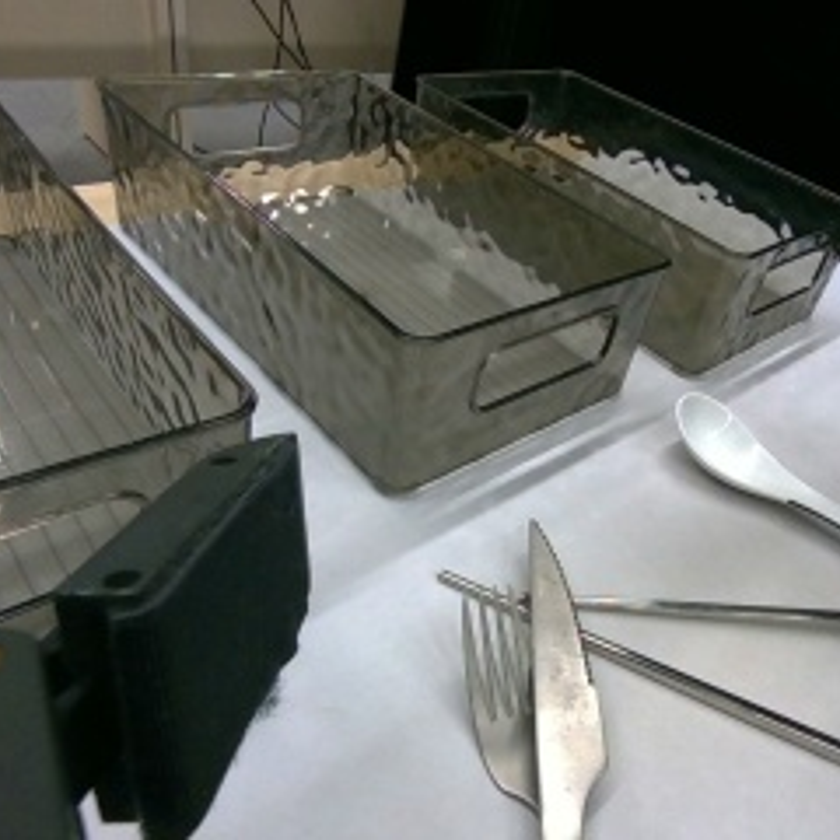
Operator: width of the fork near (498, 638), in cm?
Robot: 1.9 cm
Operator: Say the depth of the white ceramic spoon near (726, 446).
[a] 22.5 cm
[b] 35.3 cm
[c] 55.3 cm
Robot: [b] 35.3 cm
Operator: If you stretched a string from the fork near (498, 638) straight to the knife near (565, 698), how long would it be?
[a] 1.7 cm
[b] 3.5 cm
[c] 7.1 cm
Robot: [b] 3.5 cm
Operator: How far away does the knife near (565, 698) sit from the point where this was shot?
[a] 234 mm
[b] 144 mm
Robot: [a] 234 mm
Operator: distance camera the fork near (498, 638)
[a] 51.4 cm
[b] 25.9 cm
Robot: [b] 25.9 cm
